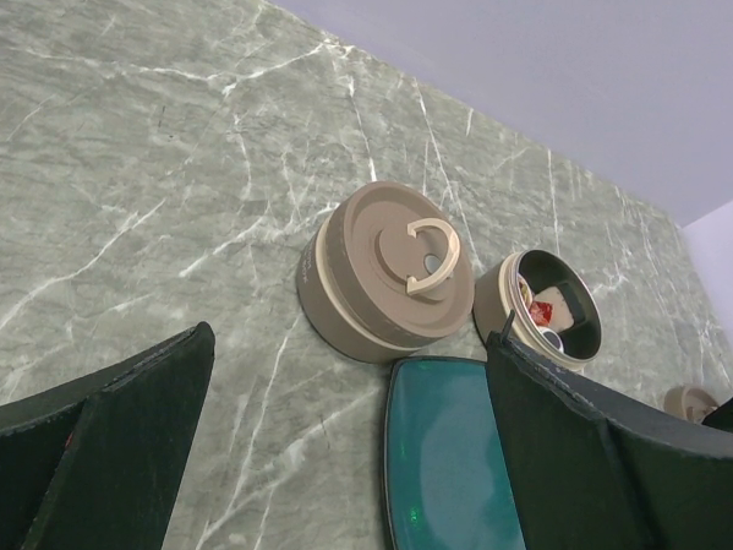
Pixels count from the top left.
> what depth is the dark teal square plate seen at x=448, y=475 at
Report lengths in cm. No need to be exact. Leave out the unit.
32
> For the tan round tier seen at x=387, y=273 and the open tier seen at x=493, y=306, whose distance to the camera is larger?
open tier
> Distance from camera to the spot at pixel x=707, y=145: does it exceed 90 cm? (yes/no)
No
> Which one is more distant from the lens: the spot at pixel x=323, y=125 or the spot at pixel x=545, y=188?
spot at pixel x=545, y=188
